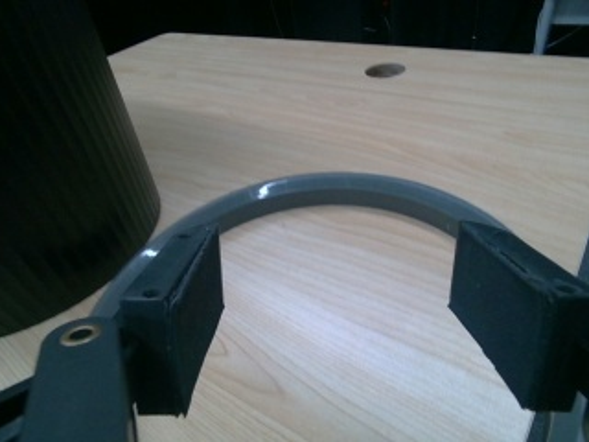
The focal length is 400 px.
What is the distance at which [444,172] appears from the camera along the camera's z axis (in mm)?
318

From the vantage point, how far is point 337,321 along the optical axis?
22.6cm

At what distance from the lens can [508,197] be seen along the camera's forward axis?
282 mm

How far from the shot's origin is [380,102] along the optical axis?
43.0cm

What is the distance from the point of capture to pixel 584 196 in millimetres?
272

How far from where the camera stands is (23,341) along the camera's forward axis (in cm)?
25.0

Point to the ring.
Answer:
(345, 188)

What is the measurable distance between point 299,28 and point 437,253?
1.707 m

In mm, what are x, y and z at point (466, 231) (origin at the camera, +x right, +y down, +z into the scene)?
(41, 2, 94)

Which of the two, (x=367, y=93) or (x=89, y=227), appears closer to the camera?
(x=89, y=227)

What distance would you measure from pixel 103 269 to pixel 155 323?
23.3 cm

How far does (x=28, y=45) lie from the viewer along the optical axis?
200mm

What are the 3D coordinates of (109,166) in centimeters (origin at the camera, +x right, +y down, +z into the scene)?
(-12.2, -3.6, 26.5)

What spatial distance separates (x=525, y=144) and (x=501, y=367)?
30.4 centimetres

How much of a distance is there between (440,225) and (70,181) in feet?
0.767

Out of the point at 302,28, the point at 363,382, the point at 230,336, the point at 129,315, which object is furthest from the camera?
the point at 302,28

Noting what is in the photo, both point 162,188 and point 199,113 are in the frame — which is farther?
point 199,113

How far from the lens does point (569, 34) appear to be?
1783 millimetres
